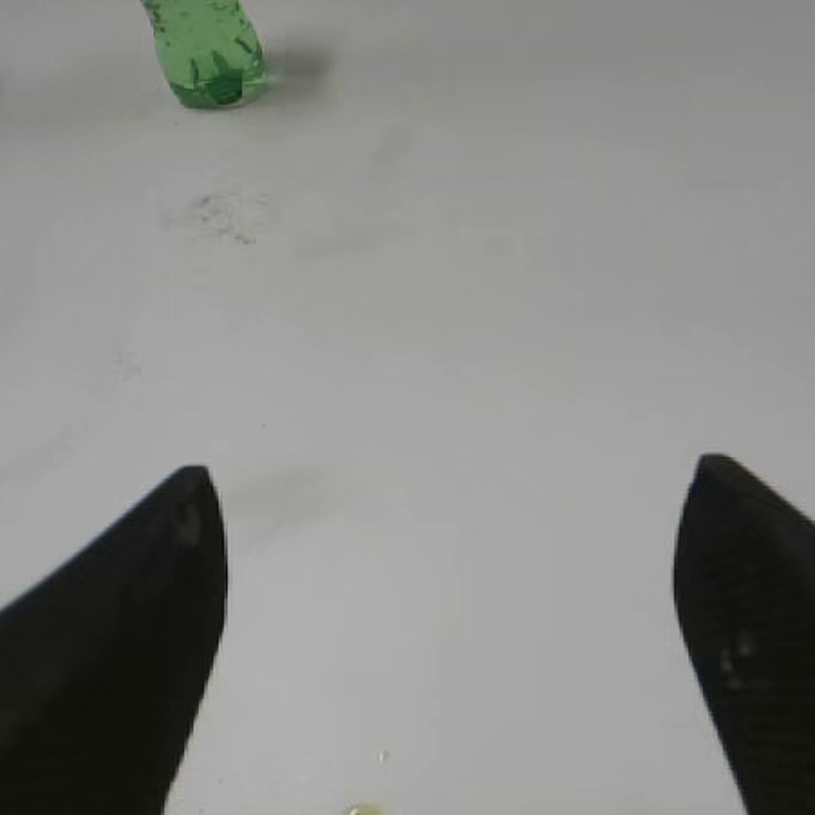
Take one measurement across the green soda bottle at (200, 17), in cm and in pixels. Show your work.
Physical span: about 4.9 cm
Opposite edges: (155, 33), (239, 5)
Span in the image = sqrt((239 - 155)^2 + (33 - 5)^2) = 89 px
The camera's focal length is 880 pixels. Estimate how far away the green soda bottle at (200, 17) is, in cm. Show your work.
Depth = focal length * physical span / span in the image = 880 * 4.9 / 89 = 48.4 cm
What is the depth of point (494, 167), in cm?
49.4
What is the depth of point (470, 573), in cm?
35.7
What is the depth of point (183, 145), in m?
0.519
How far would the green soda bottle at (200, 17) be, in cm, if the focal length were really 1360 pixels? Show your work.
Depth = focal length * physical span / span in the image = 1360 * 4.9 / 89 = 74.9 cm
